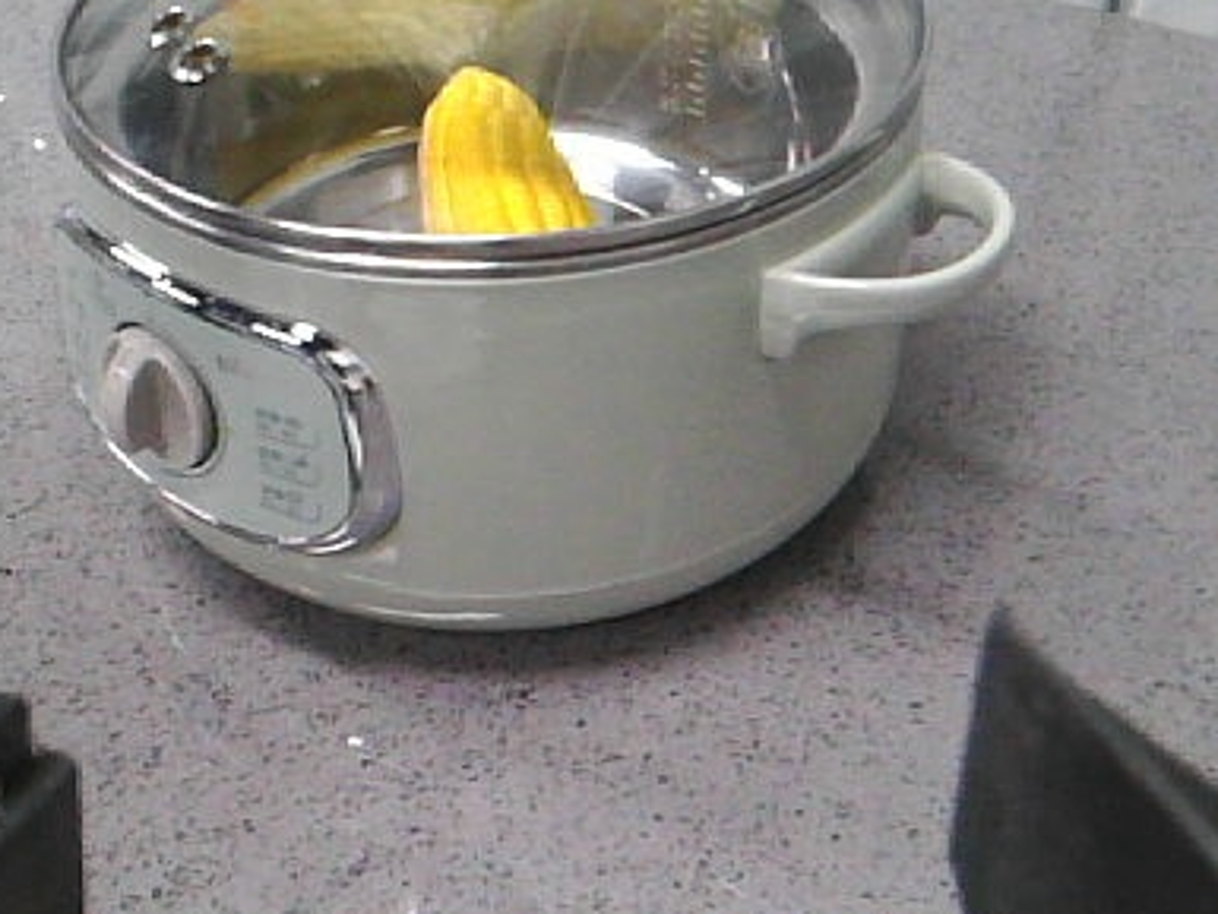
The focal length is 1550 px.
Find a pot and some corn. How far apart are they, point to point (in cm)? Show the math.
Pot: at (435, 428), depth ≈ 36.4 cm
Corn: at (491, 166), depth ≈ 45.5 cm
Gap across the image ≈ 7.5 cm
Depth gap = 45.5 - 36.4 = 9.1 cm
Distance = √(gap across the image² + depth gap²) = √(7.5² + 9.1²) = 11.8 cm
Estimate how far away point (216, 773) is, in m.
0.405
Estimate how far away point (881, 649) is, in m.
0.429
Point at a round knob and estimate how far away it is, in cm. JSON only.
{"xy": [153, 406], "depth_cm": 38.9}
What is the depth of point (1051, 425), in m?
0.501
